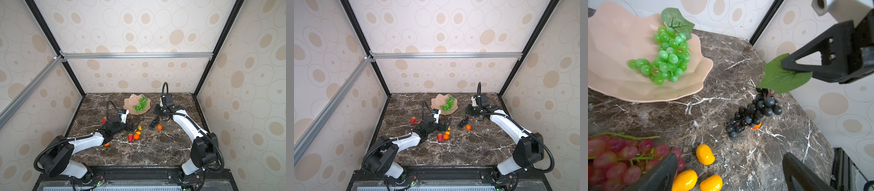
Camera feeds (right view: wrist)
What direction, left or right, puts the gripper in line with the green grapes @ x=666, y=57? left
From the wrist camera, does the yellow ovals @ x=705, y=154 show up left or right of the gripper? left
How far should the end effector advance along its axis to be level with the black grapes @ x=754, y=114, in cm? 13.7 cm
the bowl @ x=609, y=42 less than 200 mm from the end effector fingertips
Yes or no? no
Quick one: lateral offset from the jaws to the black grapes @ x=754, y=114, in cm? 5.6 cm right
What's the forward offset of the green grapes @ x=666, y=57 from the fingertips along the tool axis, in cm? 17.4 cm
